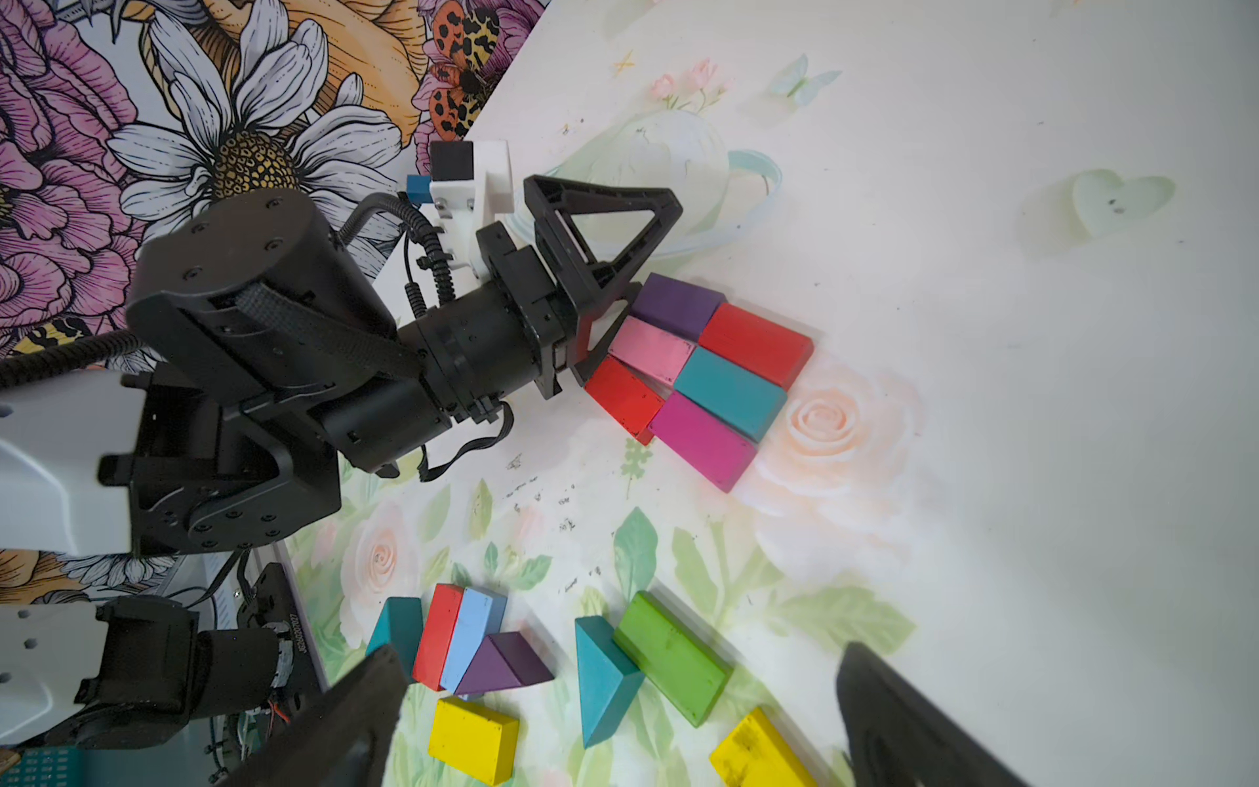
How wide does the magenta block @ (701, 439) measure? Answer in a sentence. I'd estimate 3.0 centimeters.
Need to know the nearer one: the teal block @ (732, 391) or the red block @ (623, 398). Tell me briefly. The teal block, by the look of it.
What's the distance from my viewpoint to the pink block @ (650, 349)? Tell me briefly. 29.3 centimeters.
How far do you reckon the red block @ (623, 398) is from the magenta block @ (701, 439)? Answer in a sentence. It comes to 6.3 centimeters.
